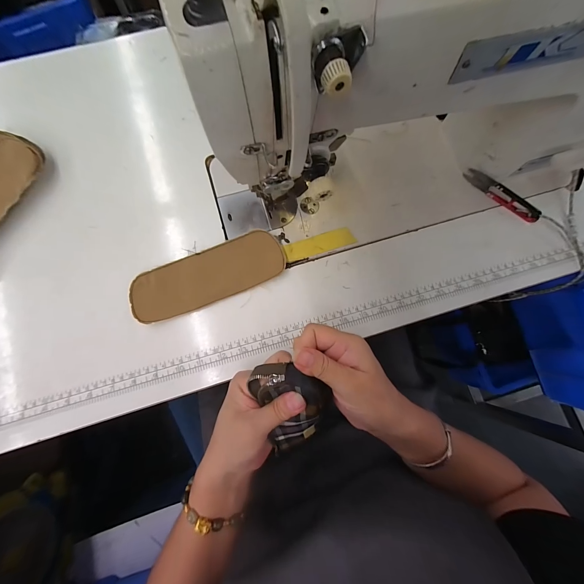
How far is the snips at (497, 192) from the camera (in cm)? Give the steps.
Opposite edges: (466, 171), (539, 220)
Actual size ≈ 11.5 cm
Size in pixels = √((539 - 466)² + (220 - 171)²) = 88 px
Focal length ≈ 260 px
Distance from the camera = focal length × actual size / size in pixels = 260 × 11.5 / 88 = 34.0 cm
